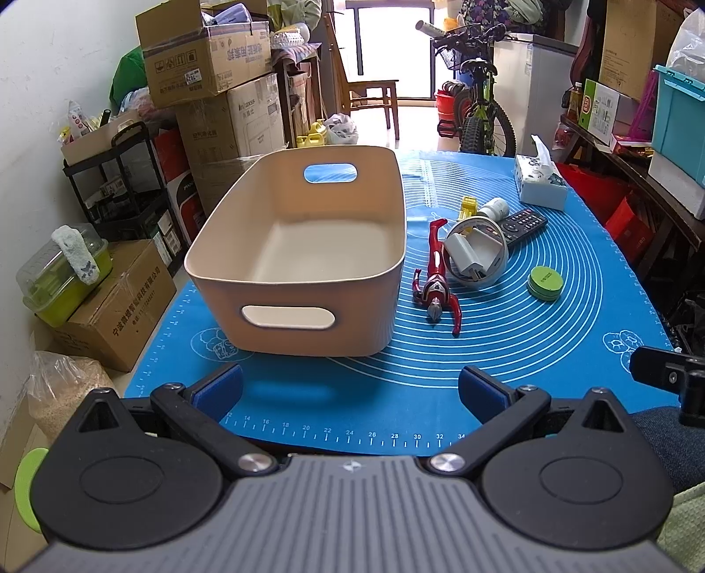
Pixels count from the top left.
Along the viewing direction, how far away is the spot at pixel [108, 262] (cm)? Number only.
Answer: 82.8
Which is further into the scene, the spot at pixel [432, 292] or the spot at pixel [418, 94]?
Answer: spot at pixel [418, 94]
Give me the range from the camera to the spot at pixel [264, 254]. Use cm. Number only.
Answer: 45.6
How do the spot at pixel [348, 361] and the spot at pixel [329, 67] compare, which is closer to the camera?
Answer: spot at pixel [348, 361]
Between the spot at pixel [348, 361] and the spot at pixel [432, 292], how far is it (cm)? Number only.
Answer: 12.1
How far off is the spot at pixel [139, 314] from whoever took this picture (cm)? Number only.
Answer: 89.3
Estimate the real-world distance between the spot at pixel [418, 94] and the spot at pixel [264, 254]. Use cm. Number only.
Answer: 325.4
what's the real distance the spot at pixel [108, 262] to the spot at pixel [329, 67]
Use cm. Number only.
Answer: 183.7
